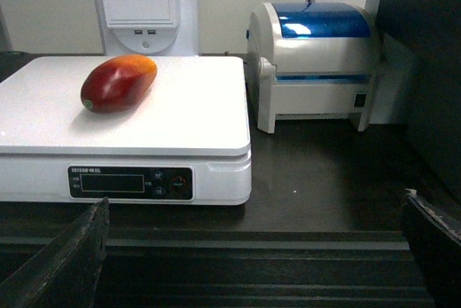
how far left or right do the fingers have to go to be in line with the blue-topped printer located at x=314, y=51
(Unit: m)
0.119 right
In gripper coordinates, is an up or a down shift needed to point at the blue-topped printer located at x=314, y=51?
down
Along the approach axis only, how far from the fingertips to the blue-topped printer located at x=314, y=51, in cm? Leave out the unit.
40.8
